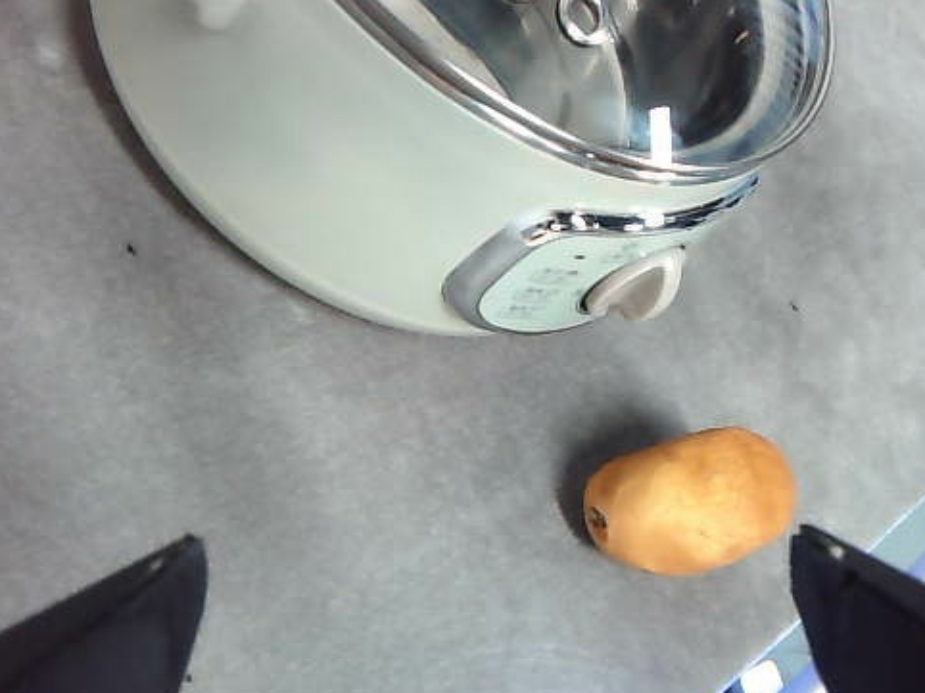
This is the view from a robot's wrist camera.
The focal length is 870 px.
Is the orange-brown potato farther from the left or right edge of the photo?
Left

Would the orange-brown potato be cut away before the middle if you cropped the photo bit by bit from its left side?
No

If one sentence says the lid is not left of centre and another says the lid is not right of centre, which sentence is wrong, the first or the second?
The second

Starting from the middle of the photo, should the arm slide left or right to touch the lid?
Right

